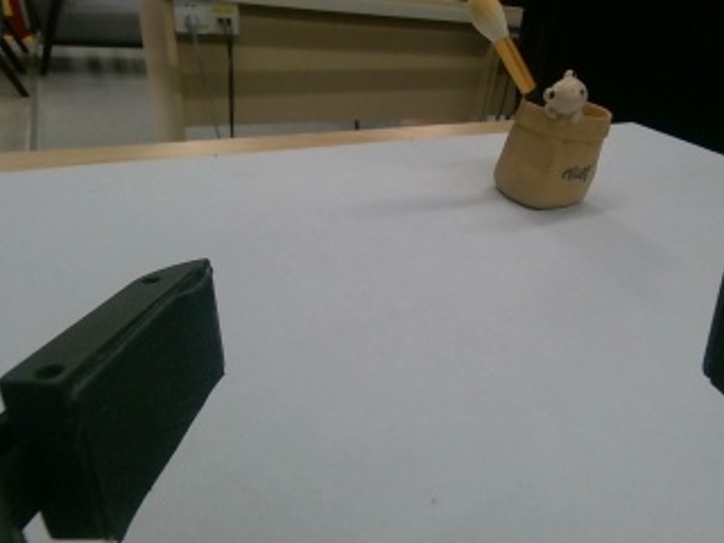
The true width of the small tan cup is 7.8 centimeters.
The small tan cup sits 38.7 centimeters from the camera.
